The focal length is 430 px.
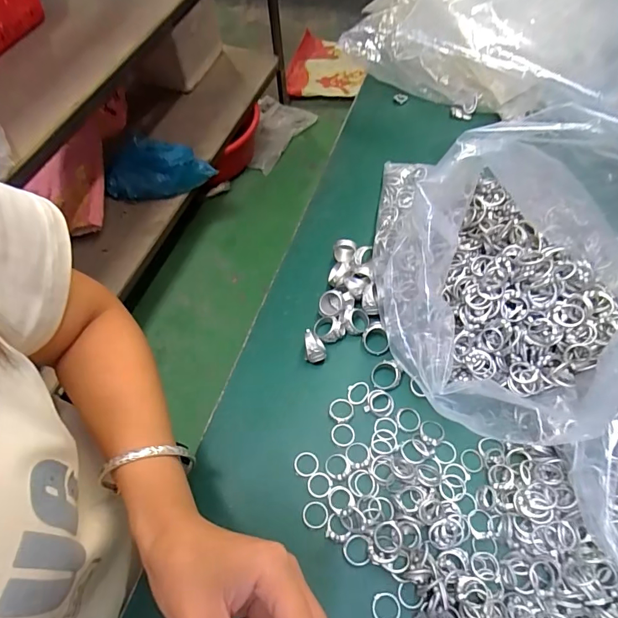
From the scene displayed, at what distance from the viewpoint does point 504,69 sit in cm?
53.7

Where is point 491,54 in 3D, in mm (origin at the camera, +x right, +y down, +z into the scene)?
(215, -296, 530)

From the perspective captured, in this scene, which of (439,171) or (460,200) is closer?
(439,171)

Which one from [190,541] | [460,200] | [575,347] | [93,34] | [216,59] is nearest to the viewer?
[190,541]

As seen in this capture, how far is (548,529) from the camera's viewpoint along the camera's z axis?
29.9cm

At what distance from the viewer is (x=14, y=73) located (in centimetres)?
90.3

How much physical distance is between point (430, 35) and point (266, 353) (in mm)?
453

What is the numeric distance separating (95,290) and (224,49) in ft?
4.634

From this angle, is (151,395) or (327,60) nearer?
(151,395)

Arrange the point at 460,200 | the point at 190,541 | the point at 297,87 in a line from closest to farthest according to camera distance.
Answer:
the point at 190,541
the point at 460,200
the point at 297,87

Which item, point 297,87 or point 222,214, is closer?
point 222,214

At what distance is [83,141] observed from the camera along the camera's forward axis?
1.206m

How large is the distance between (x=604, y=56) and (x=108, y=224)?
3.743 ft

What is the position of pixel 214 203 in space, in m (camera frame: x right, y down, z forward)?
(-0.320, -0.351, 1.492)

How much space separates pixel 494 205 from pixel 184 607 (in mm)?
389

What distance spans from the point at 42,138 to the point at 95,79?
155 millimetres

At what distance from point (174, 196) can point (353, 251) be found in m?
0.889

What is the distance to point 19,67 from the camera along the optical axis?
0.907 metres

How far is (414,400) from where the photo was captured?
1.236 ft

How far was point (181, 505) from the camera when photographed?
253mm

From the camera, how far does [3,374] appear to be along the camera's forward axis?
0.201 meters

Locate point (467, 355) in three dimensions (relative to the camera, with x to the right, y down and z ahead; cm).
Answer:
(13.1, 3.9, 34.9)

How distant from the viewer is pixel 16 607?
170mm
